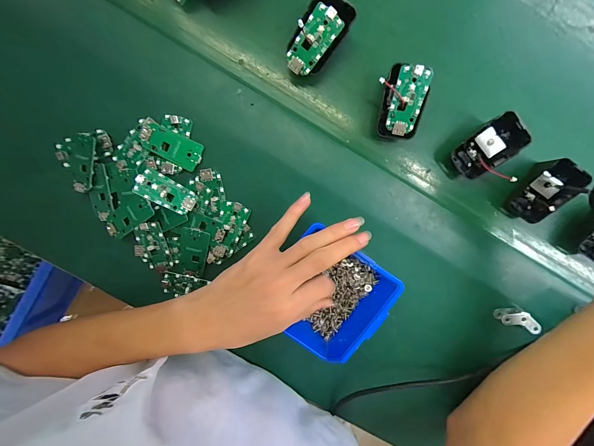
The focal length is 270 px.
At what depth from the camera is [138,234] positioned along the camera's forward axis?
1.014 ft

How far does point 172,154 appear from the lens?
29.7 cm

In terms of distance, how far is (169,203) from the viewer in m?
0.30

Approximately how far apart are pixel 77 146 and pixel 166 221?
0.13 m

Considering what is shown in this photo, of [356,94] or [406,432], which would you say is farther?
[406,432]

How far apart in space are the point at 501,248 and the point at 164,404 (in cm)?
38.7

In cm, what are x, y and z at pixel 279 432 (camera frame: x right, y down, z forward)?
(-1.4, 17.8, 23.3)

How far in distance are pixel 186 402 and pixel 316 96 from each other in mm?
313

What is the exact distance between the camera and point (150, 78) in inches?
11.72

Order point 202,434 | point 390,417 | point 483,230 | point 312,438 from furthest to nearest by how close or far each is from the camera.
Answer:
1. point 390,417
2. point 483,230
3. point 312,438
4. point 202,434

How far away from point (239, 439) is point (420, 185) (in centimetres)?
30.1

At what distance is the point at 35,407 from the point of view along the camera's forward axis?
0.598ft

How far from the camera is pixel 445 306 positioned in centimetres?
33.8

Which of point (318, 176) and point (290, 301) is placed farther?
point (318, 176)

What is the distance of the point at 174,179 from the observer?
0.30m

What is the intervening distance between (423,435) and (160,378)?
353mm

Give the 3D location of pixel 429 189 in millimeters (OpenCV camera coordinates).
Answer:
(156, -39, 323)

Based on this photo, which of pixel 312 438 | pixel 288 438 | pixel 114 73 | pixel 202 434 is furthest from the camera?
pixel 114 73

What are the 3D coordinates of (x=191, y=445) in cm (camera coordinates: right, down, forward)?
(-6.8, 14.4, 17.7)

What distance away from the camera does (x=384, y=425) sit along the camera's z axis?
0.36 metres

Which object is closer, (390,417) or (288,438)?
(288,438)

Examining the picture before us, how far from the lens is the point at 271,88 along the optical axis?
11.91 inches

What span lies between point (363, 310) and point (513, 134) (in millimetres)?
242
